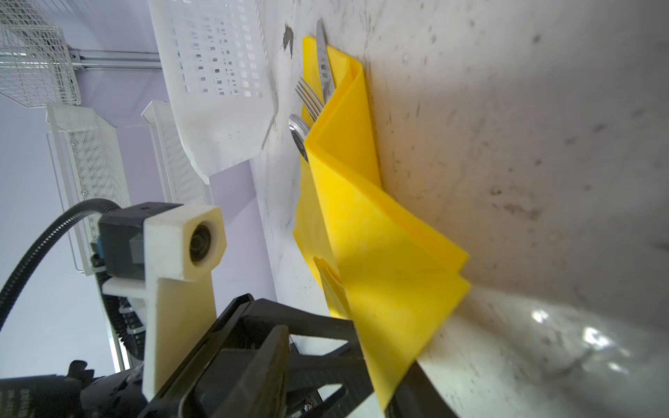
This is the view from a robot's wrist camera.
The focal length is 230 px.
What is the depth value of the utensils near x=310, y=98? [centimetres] 17.0 centimetres.
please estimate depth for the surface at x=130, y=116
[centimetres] 63.3 centimetres.
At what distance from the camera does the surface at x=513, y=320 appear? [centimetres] 7.6 centimetres.
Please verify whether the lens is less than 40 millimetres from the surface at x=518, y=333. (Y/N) N.
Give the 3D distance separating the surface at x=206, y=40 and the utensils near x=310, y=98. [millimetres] 157 millimetres.
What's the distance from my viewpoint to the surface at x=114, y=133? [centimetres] 57.7 centimetres.
